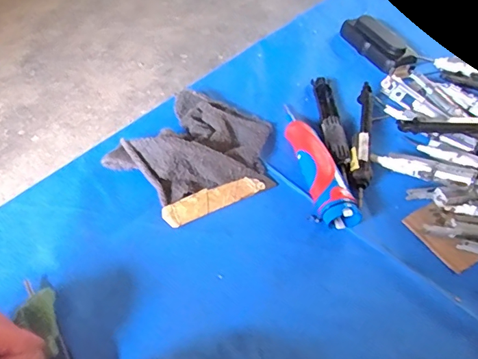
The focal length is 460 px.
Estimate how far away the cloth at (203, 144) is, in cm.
45.5
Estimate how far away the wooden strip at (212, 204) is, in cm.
42.9
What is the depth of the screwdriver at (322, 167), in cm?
45.7
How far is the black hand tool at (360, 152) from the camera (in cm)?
48.2
